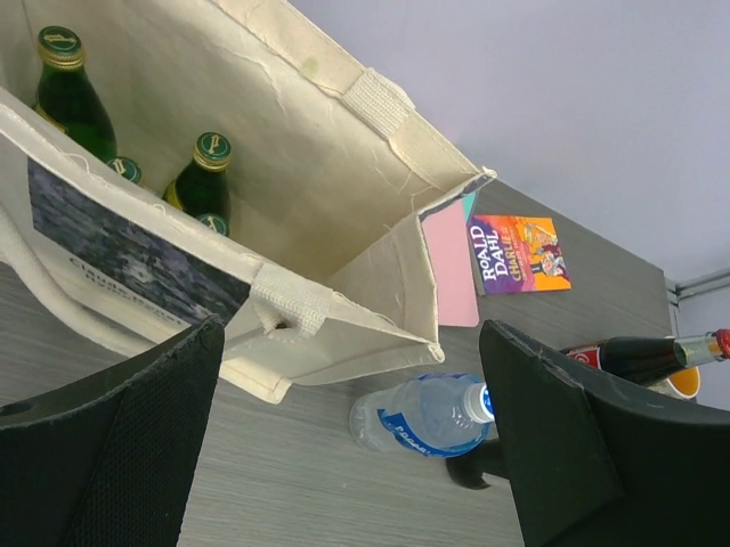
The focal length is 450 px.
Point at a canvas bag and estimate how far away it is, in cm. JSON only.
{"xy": [310, 188], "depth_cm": 36.9}
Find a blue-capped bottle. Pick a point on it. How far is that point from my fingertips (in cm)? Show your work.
Where the fingertips would meet: pixel (355, 330), depth ≈ 14.9 cm
Blue-capped bottle: pixel (435, 415), depth ≈ 37.3 cm
Forward = object depth - fingertip depth = 37.3 - 14.9 = 22.4 cm
Right of the fingertips ≈ 6.1 cm
Down from the fingertips ≈ 9.8 cm
Distance = sqrt(forward^2 + right^2 + down^2) = sqrt(22.4^2 + 6.1^2 + 9.8^2) = 25.2 cm
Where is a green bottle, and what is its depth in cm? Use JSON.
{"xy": [66, 99], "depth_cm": 34.8}
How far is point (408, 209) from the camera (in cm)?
32.7
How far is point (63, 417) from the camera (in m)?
0.071
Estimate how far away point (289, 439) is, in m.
0.470
